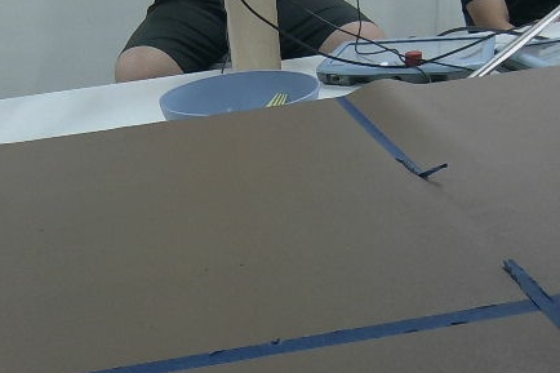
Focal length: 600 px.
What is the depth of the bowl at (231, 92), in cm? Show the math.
True size ~ 19.8 cm
Edges: (160, 102), (317, 79)
Apparent size = sqrt((317 - 160)**2 + (102 - 79)**2) = 159 px
Distance from the camera = focal length * true size / apparent size = 600 * 19.8 / 159 = 74.7 cm
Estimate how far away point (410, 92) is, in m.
0.625
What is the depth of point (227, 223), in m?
0.412
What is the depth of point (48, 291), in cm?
36.1
